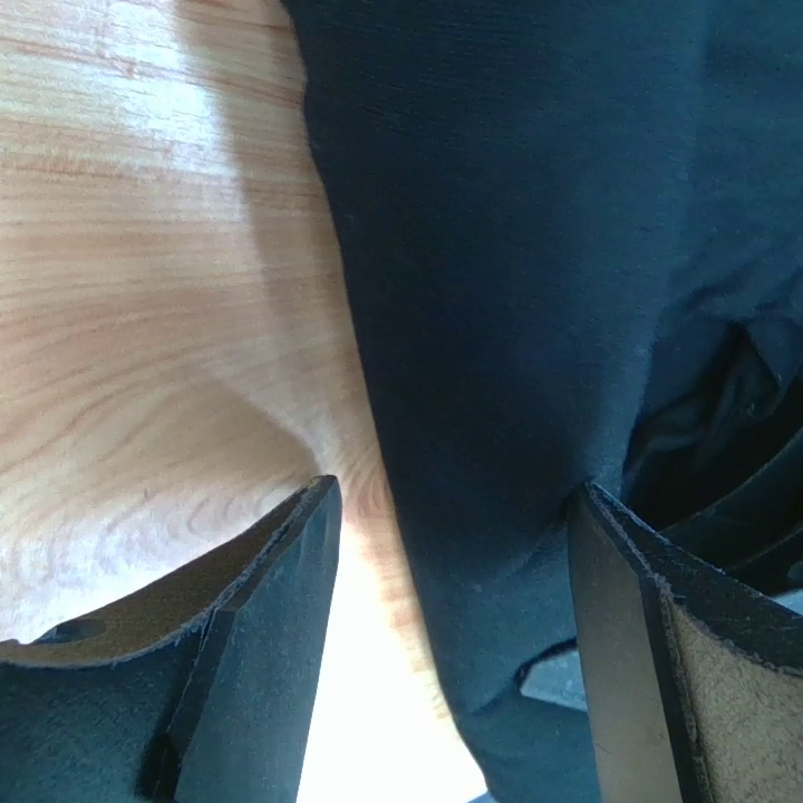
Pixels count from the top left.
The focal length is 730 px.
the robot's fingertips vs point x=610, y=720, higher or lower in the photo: higher
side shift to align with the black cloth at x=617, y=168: 0.03 m right
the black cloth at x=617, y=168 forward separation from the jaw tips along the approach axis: 0.03 m
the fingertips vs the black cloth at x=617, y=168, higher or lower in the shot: lower
